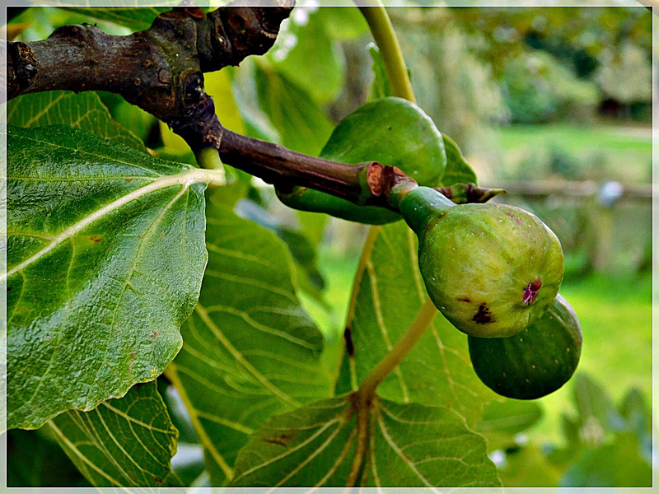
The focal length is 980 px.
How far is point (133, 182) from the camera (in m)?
0.28
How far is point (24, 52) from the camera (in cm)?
25.8
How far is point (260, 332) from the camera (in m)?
0.41
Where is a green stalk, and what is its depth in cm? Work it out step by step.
Pixel: (397, 351)
Edge pixels: (360, 400), (434, 305)
Size in pixels = √((434 − 360)² + (400 − 305)²) = 120 px
True size ≈ 4.2 cm
Distance from the camera = focal length × true size / size in pixels = 980 × 4.2 / 120 = 34.3 cm
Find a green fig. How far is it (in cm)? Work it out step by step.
Pixel: (483, 261)
Edge pixels: (393, 195), (546, 309)
Size in pixels = √((546 − 393)² + (309 − 195)²) = 191 px
True size ≈ 5.0 cm
Distance from the camera = focal length × true size / size in pixels = 980 × 5.0 / 191 = 25.7 cm
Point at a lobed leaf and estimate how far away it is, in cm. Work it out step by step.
Pixel: (94, 269)
Edge pixels: (72, 407), (111, 143)
Size in pixels = √((111 − 72)² + (407 − 143)²) = 267 px
True size ≈ 7.1 cm
Distance from the camera = focal length × true size / size in pixels = 980 × 7.1 / 267 = 26.1 cm
